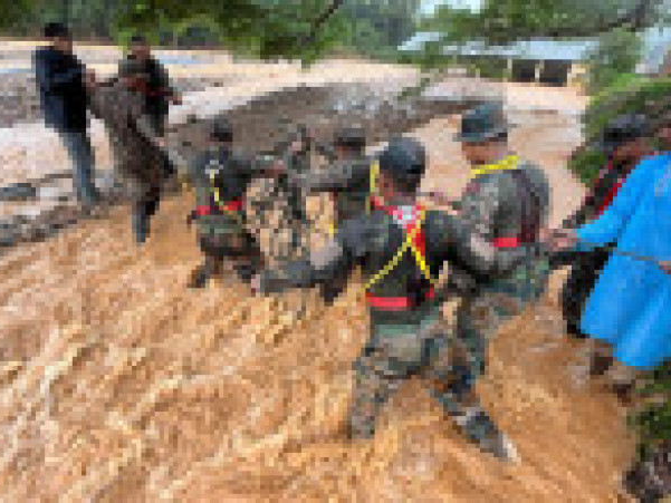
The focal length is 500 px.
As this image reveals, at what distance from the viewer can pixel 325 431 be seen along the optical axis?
107 inches

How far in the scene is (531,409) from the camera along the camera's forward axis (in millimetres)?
2955

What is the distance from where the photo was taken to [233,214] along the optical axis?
12.8 ft

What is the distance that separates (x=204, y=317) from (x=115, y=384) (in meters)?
0.91

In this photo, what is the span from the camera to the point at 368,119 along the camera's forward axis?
1107 cm

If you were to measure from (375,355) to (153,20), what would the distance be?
4.46 m

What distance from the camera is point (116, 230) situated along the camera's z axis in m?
5.35

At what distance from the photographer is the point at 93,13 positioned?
2539 centimetres

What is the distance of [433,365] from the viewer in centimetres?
254

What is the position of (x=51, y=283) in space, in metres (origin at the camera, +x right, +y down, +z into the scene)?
(-2.41, 0.28, 4.29)

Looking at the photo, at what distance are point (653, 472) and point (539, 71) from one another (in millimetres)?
23662

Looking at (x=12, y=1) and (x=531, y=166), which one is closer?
(x=531, y=166)

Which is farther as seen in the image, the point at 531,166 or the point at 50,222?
the point at 50,222

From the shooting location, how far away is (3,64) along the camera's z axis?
1748cm

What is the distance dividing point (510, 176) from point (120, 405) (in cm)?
255

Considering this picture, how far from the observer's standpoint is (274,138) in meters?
8.71

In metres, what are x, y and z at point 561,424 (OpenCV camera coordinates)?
(1.32, 1.01, 2.85)

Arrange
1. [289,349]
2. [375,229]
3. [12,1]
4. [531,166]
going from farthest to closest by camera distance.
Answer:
[12,1], [289,349], [531,166], [375,229]

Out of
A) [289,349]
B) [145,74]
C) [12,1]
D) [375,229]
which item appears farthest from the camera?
[145,74]

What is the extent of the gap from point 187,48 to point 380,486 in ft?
102

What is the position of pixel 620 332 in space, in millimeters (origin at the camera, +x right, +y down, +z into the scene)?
(1581, 452, 2704)

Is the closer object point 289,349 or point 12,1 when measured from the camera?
point 289,349

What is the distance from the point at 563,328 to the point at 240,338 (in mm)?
2459
